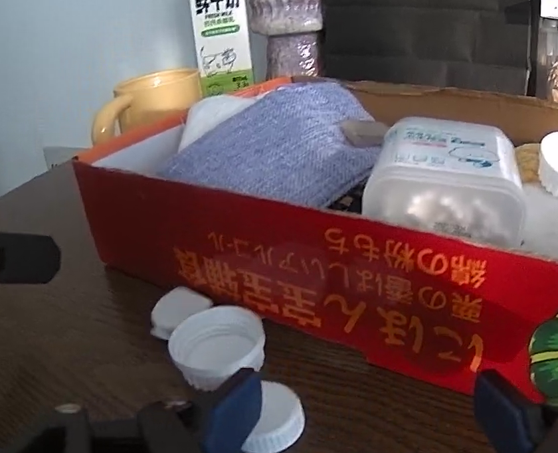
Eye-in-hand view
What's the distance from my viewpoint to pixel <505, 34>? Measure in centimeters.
47.2 cm from the camera.
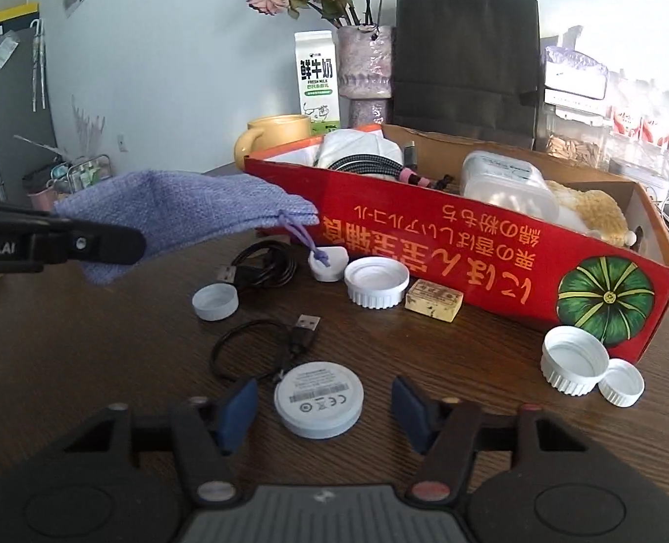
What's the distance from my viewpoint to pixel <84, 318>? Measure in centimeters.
23.0 cm from the camera.
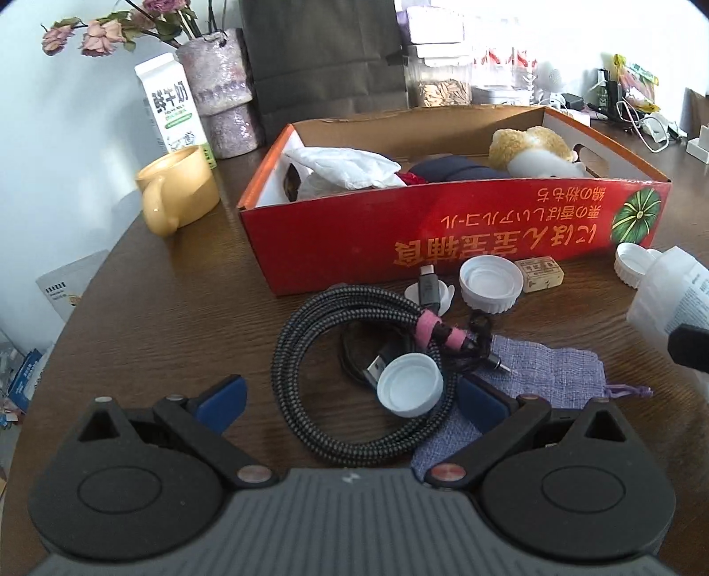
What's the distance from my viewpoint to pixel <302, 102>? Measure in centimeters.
49.0 cm from the camera.
